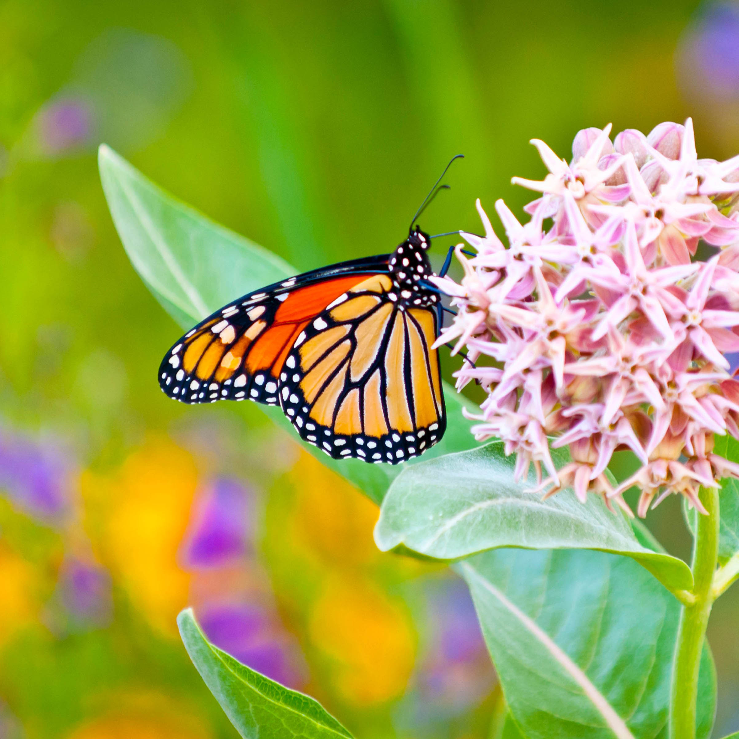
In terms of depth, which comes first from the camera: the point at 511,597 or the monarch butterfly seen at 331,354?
The point at 511,597.

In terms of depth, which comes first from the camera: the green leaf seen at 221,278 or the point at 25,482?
The green leaf seen at 221,278.

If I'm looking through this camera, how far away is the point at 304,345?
~10.0 inches.

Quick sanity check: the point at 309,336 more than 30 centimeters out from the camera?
Nope.

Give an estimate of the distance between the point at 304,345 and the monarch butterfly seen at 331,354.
~0.2 inches.

